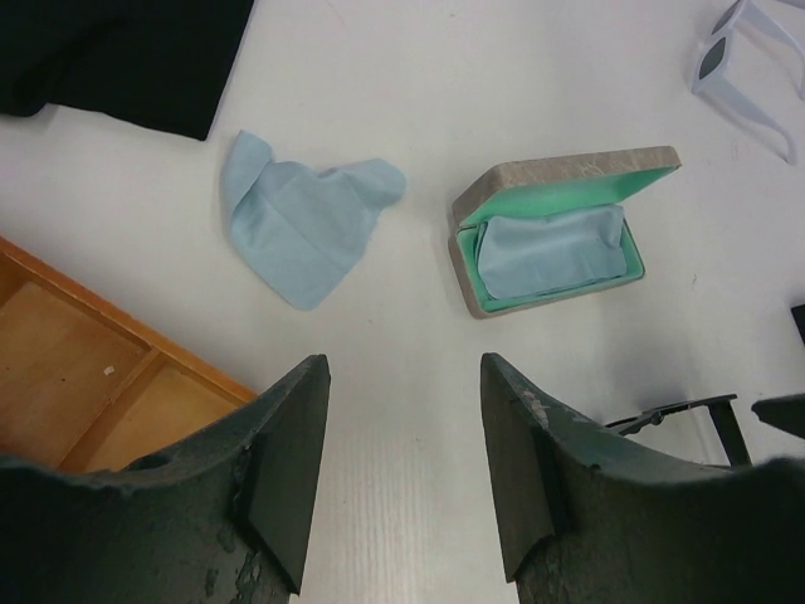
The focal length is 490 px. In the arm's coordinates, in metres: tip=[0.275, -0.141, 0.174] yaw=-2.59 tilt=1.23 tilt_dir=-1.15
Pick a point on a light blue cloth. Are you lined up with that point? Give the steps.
Light blue cloth: pixel (303, 223)
Going straight down, the gripper lands at: (312, 417)
Offset right in the picture ≈ -0.015 m
Offset up in the picture ≈ 0.119 m
Picture right, in the arm's axes = (cos(yaw), sin(yaw)) = (cos(-2.59), sin(-2.59)) = (-0.852, -0.524)
Picture up, in the arm's axes = (-sin(yaw), cos(yaw)) = (0.524, -0.852)
Move = offset right × picture right + offset up × picture up = -0.015 × (-0.852, -0.524) + 0.119 × (0.524, -0.852) = (0.075, -0.094) m
New position = tip + move = (0.275, -0.141) + (0.075, -0.094) = (0.350, -0.235) m
Distance to move = √(0.075² + (-0.094)²) = 0.120 m
Lined up (within 0.02 m)? 0.120 ≥ 0.02, so no
